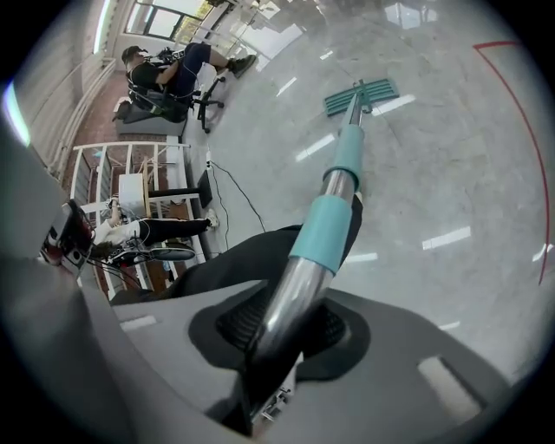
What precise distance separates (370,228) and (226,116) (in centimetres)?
143.8

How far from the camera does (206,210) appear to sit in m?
1.509

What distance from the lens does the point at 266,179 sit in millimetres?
801

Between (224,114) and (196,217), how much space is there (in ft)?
4.895

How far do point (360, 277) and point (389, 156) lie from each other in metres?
0.538

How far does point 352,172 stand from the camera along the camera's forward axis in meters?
0.094

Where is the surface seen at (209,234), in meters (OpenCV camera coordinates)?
(-0.953, 0.197, 1.584)

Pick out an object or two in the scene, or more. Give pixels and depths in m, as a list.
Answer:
- mop (334, 217): 0.073 m

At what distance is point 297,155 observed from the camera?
2.086 ft

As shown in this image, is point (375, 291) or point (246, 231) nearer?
point (375, 291)

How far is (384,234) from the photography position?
1.462ft

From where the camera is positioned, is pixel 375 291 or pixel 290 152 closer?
pixel 375 291

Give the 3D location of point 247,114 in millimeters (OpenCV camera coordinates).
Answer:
(-257, -796, 813)

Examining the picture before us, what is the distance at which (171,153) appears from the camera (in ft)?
6.318

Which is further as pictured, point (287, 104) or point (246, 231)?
point (246, 231)

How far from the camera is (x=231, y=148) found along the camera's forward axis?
1.000 metres

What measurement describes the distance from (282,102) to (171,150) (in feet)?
8.624

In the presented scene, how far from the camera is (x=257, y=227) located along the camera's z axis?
3.069ft
